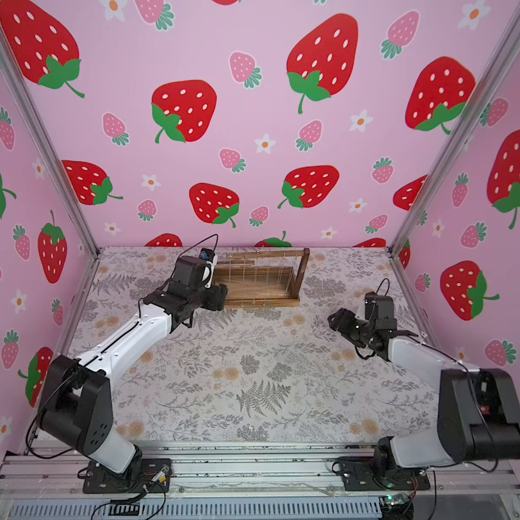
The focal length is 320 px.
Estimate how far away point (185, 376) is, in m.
0.919
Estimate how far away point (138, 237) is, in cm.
123.4
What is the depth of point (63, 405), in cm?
46.9
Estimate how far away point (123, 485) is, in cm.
67.9
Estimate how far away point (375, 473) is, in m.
0.733
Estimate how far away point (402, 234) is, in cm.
119.9
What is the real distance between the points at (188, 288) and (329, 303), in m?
0.601
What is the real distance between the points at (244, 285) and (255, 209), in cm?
27.8
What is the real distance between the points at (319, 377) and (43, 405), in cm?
70.6
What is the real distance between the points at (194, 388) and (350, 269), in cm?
71.0
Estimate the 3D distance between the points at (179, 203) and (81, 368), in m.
0.774
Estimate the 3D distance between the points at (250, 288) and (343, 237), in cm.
44.2
